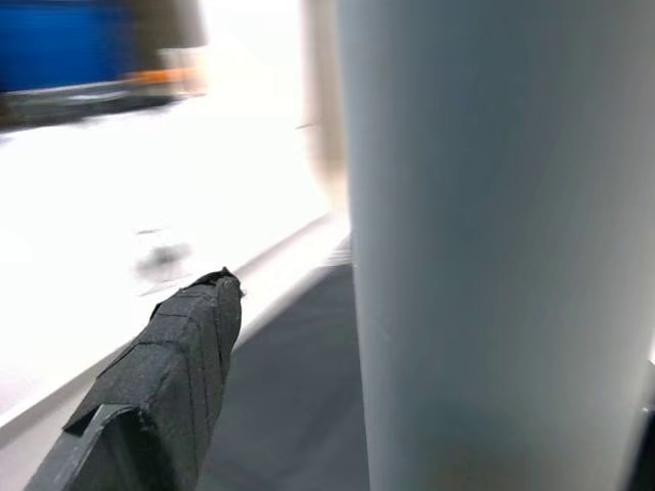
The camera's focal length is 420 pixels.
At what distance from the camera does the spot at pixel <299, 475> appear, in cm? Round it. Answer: 30 centimeters
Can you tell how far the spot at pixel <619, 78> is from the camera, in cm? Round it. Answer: 4 centimeters
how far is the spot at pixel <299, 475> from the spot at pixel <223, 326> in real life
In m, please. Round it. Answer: 0.26 meters
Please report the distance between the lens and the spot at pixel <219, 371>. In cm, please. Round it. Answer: 8 centimeters
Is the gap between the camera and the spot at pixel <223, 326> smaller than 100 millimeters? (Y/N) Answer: Y
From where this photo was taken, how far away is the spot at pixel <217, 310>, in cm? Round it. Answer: 9 centimeters
